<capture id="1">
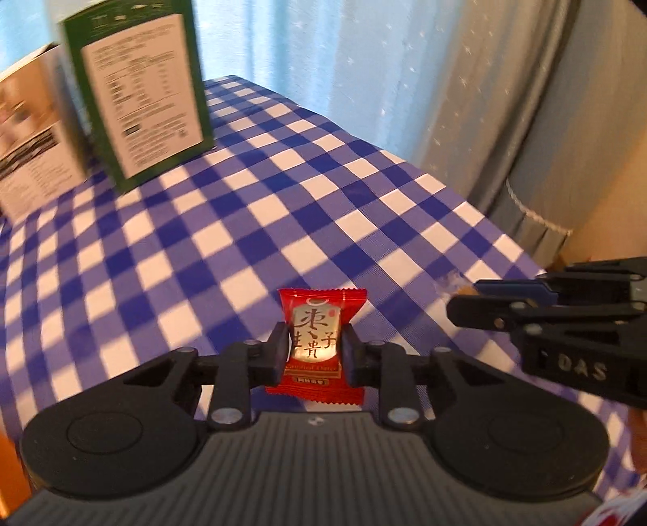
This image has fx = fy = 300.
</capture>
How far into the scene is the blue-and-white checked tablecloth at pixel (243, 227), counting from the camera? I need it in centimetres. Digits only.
25.2
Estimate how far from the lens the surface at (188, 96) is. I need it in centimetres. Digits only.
25.6
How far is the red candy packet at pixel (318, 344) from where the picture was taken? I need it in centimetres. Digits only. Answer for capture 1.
13.9
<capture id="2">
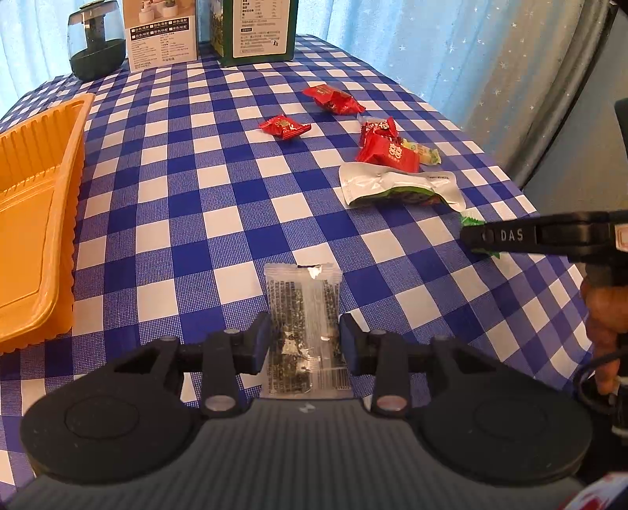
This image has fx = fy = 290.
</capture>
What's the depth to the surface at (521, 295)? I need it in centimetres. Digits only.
20.5
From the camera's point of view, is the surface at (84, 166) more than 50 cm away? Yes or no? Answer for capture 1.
No.
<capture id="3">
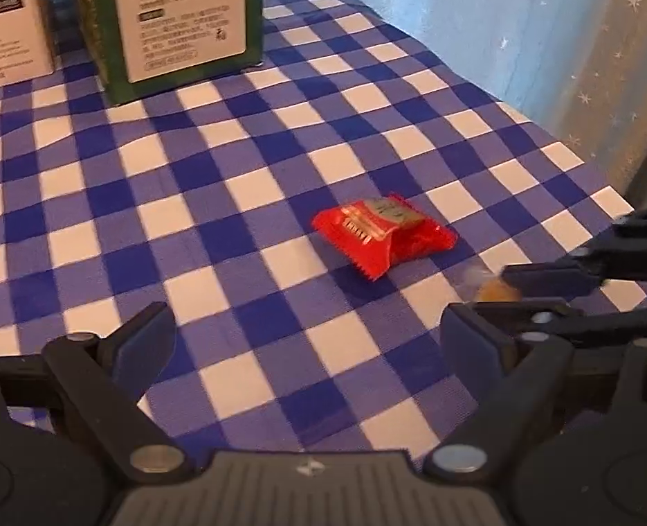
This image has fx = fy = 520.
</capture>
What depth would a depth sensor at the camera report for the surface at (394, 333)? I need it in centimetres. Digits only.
25.8
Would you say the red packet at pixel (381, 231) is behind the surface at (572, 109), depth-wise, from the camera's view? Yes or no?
No.
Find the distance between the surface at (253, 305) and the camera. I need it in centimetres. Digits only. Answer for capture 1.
21.2
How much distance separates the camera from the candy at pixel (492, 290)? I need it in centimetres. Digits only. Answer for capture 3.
25.5
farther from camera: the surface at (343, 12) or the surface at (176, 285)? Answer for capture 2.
surface at (343, 12)
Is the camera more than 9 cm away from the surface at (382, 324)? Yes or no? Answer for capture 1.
Yes.
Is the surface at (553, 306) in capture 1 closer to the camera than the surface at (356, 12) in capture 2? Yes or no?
Yes.
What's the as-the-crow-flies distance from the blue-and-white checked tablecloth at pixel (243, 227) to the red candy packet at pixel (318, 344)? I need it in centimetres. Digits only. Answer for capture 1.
14.5
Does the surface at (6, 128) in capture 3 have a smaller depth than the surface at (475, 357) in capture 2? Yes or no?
No.
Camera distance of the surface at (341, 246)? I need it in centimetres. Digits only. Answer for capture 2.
21.6
